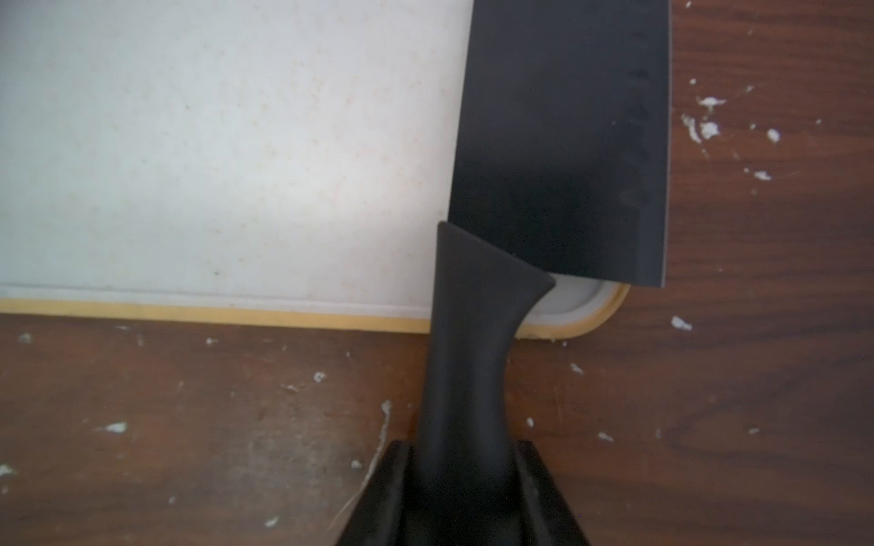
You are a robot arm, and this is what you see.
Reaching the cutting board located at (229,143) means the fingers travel seventy-eight millimetres left, seventy-eight millimetres up and fifty-two millimetres forward.
